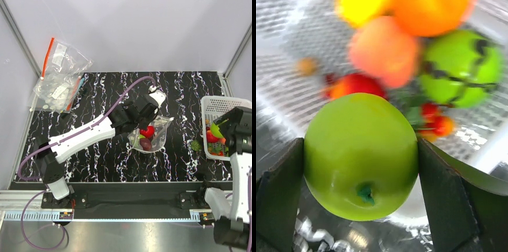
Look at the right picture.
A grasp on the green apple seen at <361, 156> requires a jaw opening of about 65 mm.
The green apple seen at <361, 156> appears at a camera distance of 116 mm.
